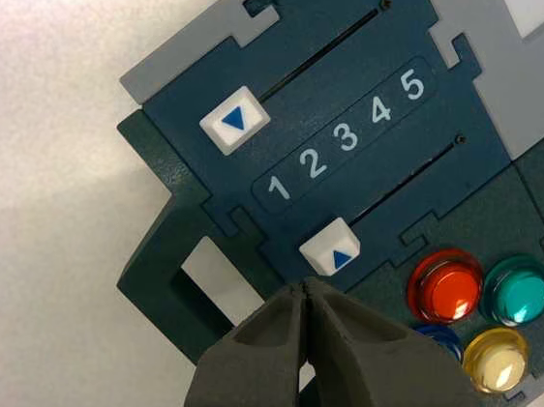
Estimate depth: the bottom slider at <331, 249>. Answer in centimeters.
14.6 cm
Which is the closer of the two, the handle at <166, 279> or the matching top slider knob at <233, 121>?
the matching top slider knob
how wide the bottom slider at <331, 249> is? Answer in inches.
0.8 in
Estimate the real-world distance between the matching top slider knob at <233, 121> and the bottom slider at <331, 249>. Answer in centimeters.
5.5 cm
